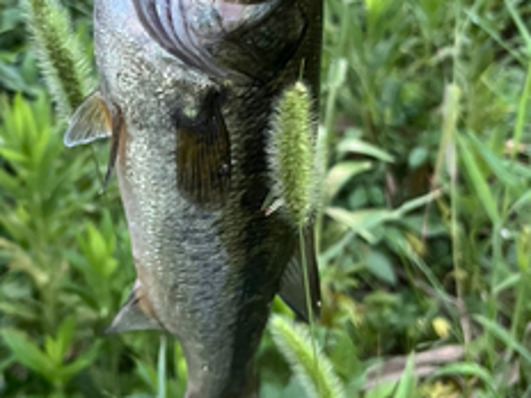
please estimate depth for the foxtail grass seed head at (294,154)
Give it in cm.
Estimated at 39.0 cm.
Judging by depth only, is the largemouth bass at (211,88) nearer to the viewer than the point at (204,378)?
yes
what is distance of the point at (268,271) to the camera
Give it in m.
Maybe 0.486 m.
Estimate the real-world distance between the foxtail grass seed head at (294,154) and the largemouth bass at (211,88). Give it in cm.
Best guess: 5.9 cm.
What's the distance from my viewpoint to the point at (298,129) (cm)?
Roughly 39.0 cm from the viewpoint.
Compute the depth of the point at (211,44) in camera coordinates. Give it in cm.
It's about 42.9 cm away.
